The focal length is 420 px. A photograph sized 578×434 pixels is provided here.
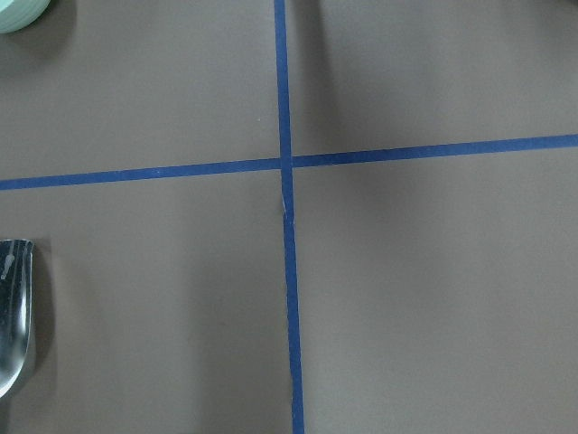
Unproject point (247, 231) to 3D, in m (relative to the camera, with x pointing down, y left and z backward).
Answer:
(0.014, 0.038, -0.371)

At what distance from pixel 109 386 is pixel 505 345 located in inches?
13.39

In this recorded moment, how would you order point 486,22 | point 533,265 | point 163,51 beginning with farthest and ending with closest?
point 163,51
point 486,22
point 533,265

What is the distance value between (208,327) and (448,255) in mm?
215

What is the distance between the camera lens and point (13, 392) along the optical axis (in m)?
0.384

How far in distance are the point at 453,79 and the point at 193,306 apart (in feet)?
0.989

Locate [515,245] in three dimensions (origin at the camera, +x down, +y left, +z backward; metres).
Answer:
(0.024, -0.185, -0.342)

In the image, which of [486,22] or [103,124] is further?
[103,124]

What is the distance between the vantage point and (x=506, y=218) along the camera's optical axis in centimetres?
34.5

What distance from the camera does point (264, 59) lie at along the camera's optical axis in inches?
15.12

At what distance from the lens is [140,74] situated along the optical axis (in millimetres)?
398

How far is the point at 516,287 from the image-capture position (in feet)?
1.112

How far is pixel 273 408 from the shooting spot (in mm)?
353

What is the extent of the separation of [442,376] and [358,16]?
31.8cm

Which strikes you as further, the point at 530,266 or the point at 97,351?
the point at 97,351

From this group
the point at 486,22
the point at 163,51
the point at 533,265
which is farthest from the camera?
the point at 163,51

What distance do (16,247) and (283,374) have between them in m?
0.273

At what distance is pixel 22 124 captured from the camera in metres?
0.409

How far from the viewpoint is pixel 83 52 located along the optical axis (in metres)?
0.408

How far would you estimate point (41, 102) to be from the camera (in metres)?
0.409

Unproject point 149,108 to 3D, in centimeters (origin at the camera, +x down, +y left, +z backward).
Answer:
(-10.1, 13.3, -39.4)

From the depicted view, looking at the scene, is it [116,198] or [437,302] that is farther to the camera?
[116,198]

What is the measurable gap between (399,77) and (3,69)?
389 millimetres
